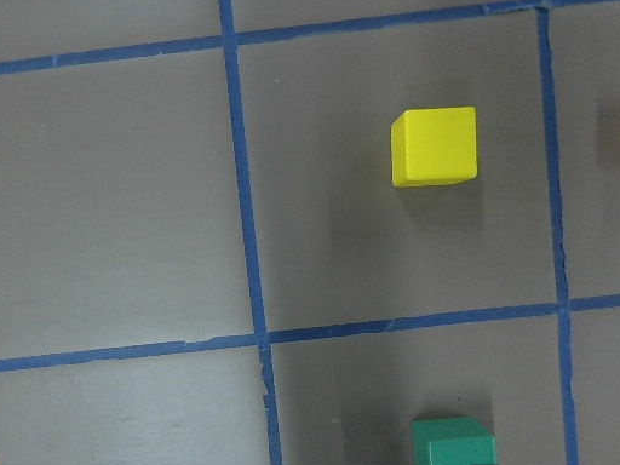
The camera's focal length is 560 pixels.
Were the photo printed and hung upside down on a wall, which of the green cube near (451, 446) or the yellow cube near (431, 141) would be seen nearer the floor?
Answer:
the yellow cube
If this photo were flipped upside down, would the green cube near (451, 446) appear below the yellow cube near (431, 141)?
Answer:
no
